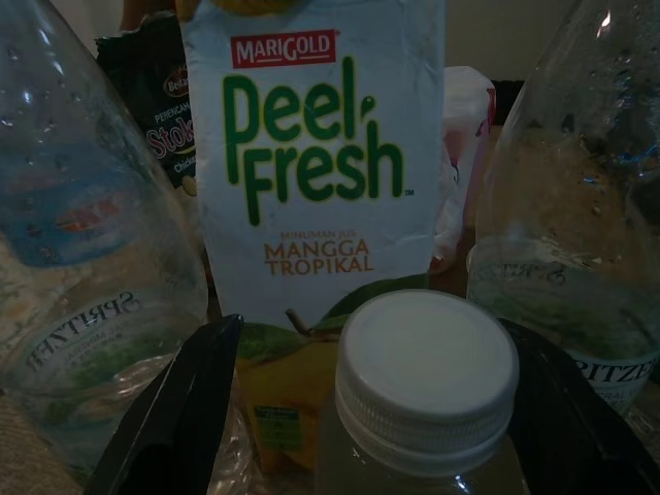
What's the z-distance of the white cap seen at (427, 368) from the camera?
Approx. 7.5 cm

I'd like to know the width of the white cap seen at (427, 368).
Approx. 3.2 cm

